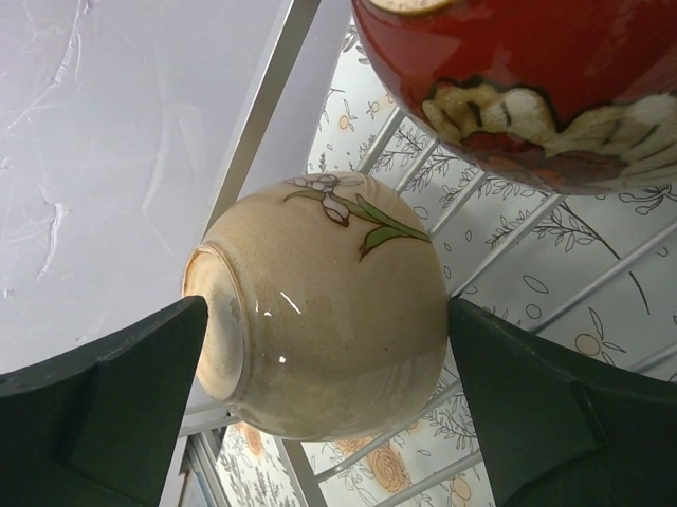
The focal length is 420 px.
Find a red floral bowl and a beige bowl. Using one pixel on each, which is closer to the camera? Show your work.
Red floral bowl: at (551, 94), depth ≈ 6.9 cm
Beige bowl: at (315, 275), depth ≈ 12.7 cm
Comparison: 6.9 < 12.7
Closer: red floral bowl
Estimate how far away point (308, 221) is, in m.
0.134
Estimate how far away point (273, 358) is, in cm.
12.8
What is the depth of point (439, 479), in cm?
20.5
